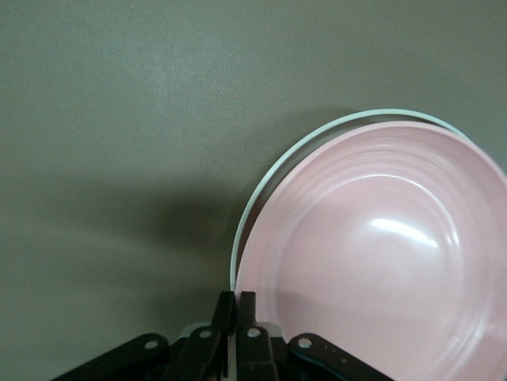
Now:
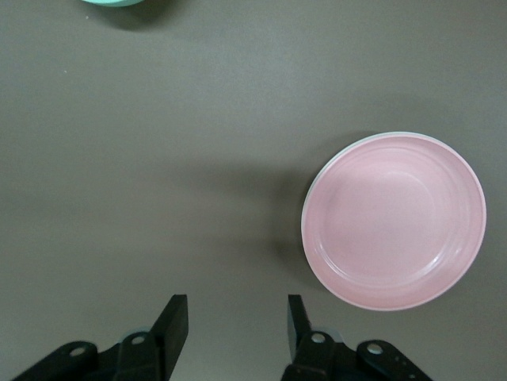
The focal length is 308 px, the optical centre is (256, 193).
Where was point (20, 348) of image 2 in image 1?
out of view
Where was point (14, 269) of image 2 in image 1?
out of view
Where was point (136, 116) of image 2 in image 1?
out of view
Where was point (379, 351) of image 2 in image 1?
on the gripper
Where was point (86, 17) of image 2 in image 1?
out of view
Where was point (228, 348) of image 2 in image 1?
out of view
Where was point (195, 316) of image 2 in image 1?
out of view
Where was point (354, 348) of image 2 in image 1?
on the gripper
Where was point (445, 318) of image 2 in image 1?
out of view
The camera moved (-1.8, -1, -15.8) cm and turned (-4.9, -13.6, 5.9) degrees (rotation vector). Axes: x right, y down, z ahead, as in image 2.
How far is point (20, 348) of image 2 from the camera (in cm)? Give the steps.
Match in image 1: out of view, so can't triangulate
Depth ~ 41.0 cm
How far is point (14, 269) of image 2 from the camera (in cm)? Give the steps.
Match in image 1: out of view, so can't triangulate
Depth ~ 38.2 cm
